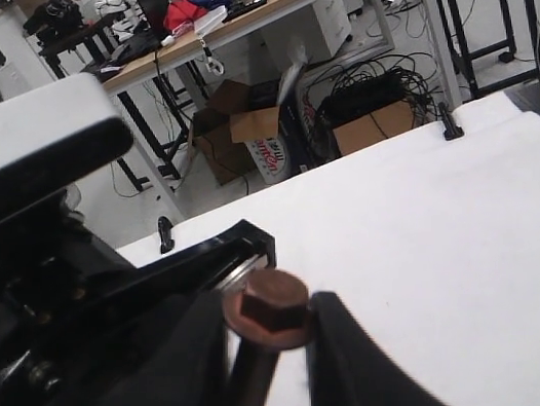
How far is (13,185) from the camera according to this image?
14.0 cm

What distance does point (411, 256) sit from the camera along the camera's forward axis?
0.492 metres

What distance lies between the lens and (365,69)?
2.691 m

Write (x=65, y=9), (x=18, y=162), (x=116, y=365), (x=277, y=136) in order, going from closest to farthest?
(x=18, y=162) < (x=116, y=365) < (x=277, y=136) < (x=65, y=9)

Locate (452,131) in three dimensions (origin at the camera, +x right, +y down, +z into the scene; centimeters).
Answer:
(22.3, -8.8, 61.8)

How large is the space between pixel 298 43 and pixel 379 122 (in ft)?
1.415

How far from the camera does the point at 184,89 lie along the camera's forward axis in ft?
11.500

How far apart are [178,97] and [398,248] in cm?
319.8

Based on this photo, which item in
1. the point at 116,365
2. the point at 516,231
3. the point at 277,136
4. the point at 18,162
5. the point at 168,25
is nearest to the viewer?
the point at 18,162

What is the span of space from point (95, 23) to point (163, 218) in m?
1.908

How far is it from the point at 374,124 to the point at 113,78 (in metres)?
0.972

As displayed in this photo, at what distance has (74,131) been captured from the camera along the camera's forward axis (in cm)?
14.6

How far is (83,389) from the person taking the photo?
0.539ft

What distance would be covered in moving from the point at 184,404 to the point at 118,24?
7.928 feet

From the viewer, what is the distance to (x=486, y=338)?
394 mm

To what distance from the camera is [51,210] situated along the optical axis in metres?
0.172

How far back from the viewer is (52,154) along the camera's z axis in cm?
14.3

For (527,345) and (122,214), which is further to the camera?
(122,214)

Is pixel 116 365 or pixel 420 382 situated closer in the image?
pixel 116 365

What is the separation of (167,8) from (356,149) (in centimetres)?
89.3

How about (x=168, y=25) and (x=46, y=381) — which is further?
(x=168, y=25)

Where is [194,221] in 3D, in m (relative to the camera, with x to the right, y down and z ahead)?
(-0.109, 0.027, 0.728)

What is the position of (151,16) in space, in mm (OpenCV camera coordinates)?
(-422, -662, 1787)
